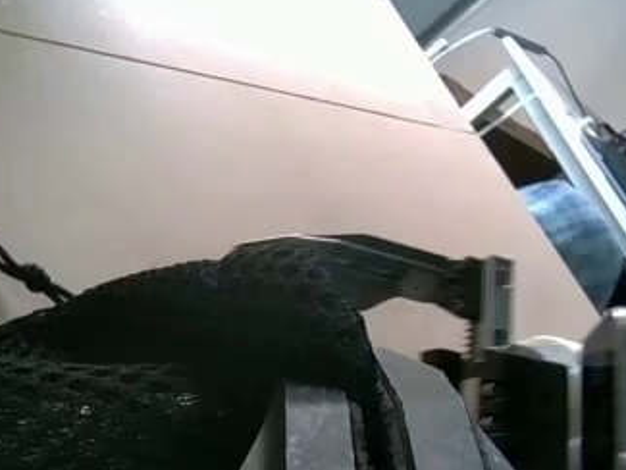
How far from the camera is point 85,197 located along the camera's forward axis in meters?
0.255

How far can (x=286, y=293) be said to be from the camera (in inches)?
3.59

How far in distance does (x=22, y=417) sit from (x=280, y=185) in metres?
0.276

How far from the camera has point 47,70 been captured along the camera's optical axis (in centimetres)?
28.4

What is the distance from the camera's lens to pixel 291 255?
9.7cm

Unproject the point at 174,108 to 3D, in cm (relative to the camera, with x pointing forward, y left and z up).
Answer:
(33.7, 6.1, 5.4)

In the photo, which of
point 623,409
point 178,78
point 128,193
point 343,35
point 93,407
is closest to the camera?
point 93,407

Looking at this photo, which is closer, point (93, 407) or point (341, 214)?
point (93, 407)

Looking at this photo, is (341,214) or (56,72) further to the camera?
(341,214)

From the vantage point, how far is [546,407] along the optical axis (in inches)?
8.00

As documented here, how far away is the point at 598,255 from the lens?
81.3cm

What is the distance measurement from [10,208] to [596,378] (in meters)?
0.173

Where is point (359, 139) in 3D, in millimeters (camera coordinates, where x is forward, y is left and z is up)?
(485, -28, 58)

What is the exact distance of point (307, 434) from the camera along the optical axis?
0.235ft

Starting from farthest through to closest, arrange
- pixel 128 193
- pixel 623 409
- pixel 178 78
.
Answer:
pixel 178 78
pixel 128 193
pixel 623 409

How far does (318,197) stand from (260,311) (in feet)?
0.997

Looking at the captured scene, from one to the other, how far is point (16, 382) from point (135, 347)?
0.66 inches

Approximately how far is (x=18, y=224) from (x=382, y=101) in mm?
372

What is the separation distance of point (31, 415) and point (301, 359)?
3.9cm

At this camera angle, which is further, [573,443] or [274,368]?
[573,443]

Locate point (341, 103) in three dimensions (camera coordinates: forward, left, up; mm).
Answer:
(497, -18, 83)

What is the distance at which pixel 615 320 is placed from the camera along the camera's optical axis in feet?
0.659

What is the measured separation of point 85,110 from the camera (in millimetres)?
286
